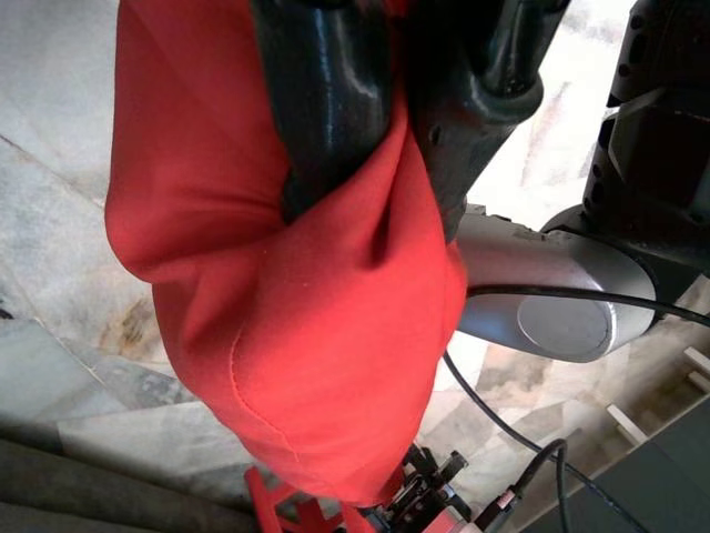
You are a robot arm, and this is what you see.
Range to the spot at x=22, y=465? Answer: 84.0 cm.
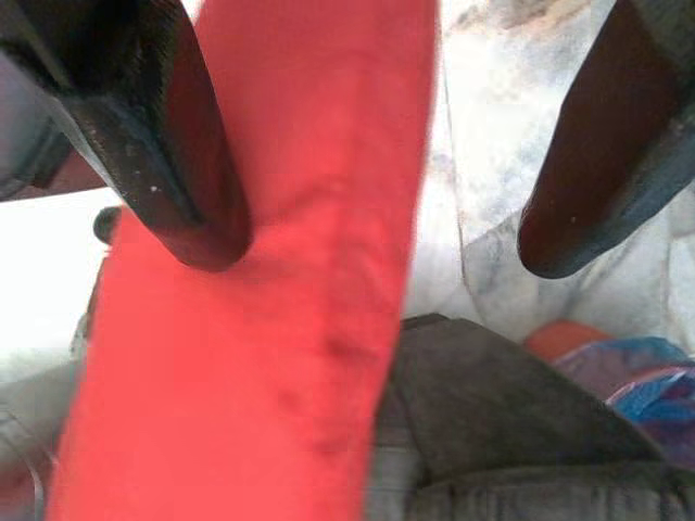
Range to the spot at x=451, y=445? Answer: 43.7 cm.
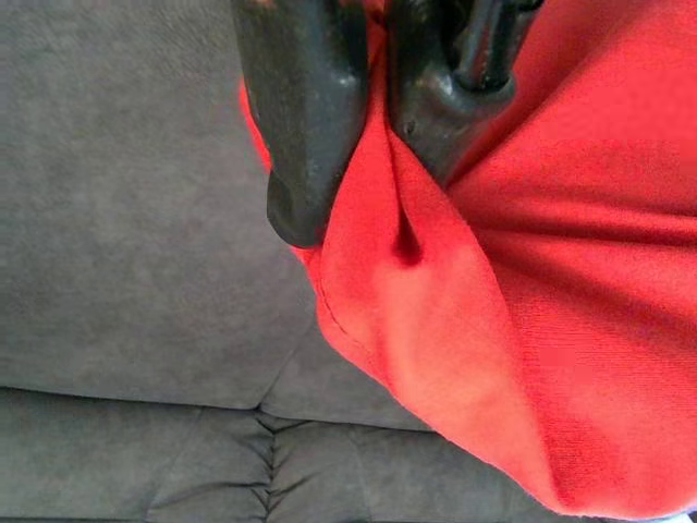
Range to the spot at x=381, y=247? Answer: 6.2 cm.
